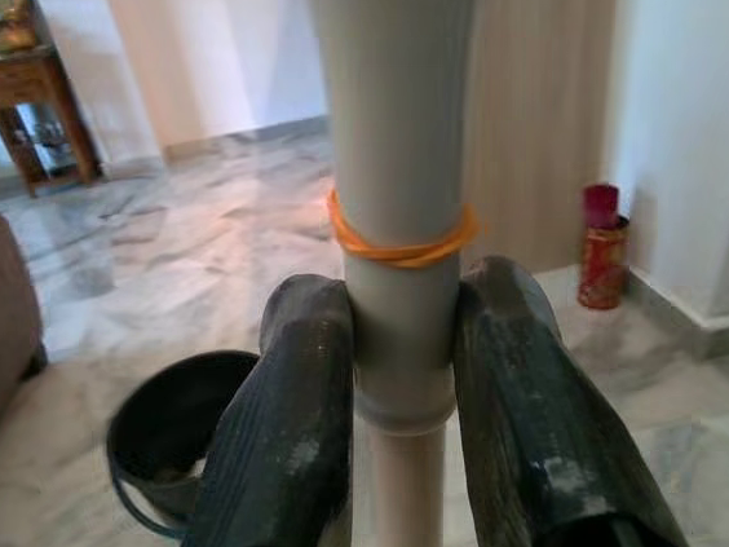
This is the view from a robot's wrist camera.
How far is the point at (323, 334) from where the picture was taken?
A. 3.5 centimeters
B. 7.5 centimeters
B
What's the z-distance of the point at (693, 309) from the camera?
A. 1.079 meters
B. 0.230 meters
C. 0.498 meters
A
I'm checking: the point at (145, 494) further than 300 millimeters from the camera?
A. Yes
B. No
A
